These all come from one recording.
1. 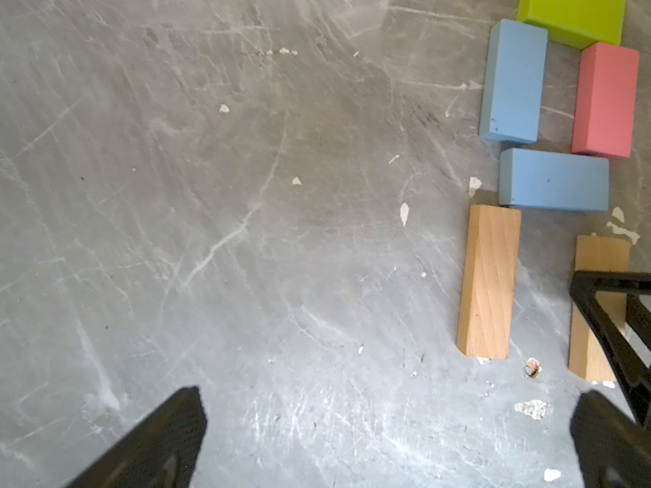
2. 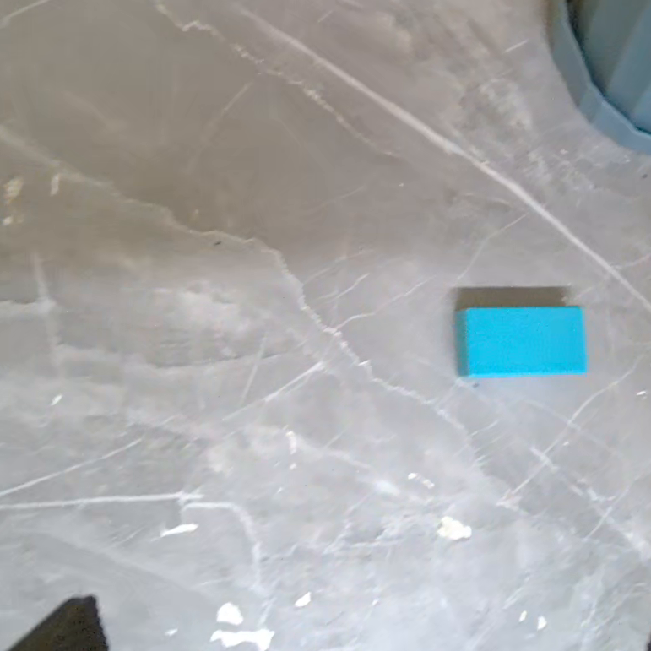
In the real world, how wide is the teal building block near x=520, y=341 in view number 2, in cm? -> Just about 2.9 cm.
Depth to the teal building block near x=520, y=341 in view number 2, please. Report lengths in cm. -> That's 26.2 cm.
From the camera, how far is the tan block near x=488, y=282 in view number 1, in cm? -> I'd say 20.3 cm.
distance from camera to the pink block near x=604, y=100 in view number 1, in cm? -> The pink block near x=604, y=100 in view number 1 sits about 22.0 cm away.
